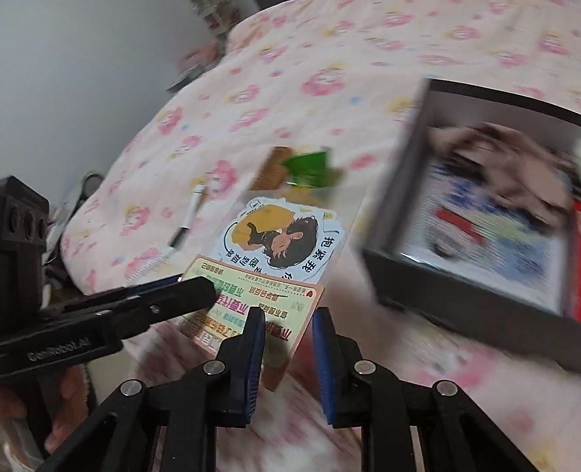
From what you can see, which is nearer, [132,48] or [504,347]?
[504,347]

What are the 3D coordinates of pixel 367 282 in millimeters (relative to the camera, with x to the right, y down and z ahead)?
(77, 46, 265)

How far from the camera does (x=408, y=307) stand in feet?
0.719

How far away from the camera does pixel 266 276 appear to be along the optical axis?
15.1 cm

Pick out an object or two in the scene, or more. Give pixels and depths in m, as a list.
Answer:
- brown comb (269, 172): 0.423 m
- black-and-white pen (186, 219): 0.452 m
- sticker pack (255, 268): 0.157 m
- black box (492, 318): 0.145 m

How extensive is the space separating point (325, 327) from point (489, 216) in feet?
0.690

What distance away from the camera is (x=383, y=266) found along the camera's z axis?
0.178m

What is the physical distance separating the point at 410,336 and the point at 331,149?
274mm

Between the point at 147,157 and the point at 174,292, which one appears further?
the point at 147,157

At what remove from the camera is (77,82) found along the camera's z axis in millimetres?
1206

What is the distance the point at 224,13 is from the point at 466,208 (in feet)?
8.060

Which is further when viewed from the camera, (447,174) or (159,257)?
(159,257)

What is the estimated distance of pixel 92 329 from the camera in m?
0.095

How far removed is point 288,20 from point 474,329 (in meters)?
0.998

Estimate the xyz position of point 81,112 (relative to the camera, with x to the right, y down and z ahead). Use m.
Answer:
(-1.389, -0.835, 1.309)

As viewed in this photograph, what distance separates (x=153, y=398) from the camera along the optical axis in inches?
2.52

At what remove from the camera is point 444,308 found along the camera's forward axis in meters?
0.179

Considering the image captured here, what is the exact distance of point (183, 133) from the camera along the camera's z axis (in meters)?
0.599
